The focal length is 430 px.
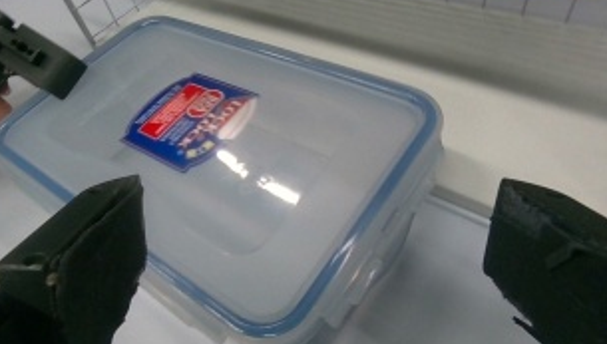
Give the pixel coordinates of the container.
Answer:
[235,166]

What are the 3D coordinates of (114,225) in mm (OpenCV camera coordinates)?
(-34, 10, 76)

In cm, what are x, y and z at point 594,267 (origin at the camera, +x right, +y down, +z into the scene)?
(4.5, 1.5, 7.1)

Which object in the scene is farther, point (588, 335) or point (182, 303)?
point (182, 303)

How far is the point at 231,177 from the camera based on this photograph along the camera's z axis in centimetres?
16.7

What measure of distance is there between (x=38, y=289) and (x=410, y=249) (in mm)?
179

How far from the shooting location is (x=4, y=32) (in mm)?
206

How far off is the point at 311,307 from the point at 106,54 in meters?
0.19

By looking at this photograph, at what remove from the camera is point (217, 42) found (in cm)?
22.9

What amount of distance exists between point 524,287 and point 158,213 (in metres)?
0.12

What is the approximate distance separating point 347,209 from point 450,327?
7.9 cm

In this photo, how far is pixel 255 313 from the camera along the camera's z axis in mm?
131

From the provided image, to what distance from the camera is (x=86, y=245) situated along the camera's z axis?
6.7cm

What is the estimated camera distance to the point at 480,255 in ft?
0.68

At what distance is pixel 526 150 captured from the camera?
228 mm

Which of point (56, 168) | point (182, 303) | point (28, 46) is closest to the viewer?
point (182, 303)

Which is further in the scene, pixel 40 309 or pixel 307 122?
pixel 307 122

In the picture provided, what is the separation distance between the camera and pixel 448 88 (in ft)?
0.86
